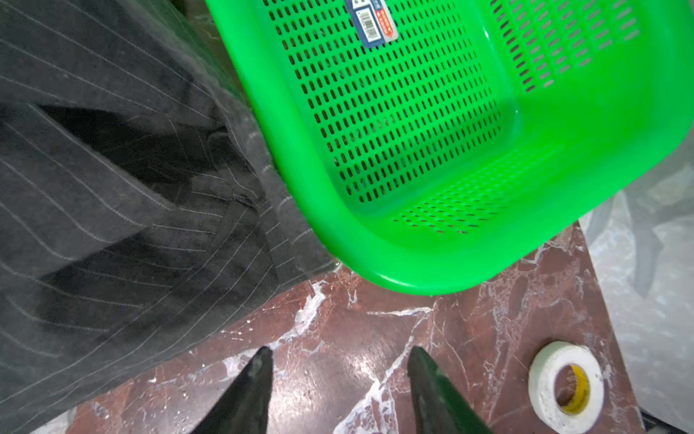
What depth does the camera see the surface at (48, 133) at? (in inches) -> Around 4.3 in.
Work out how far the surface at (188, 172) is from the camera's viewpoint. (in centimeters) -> Around 15.2 cm.
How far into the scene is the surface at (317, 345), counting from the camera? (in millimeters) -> Around 186 mm.
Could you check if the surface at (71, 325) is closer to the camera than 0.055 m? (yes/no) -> No.
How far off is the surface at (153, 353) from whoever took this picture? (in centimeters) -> Around 13.2 cm.
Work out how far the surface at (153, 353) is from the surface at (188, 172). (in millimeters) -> Around 98 mm.
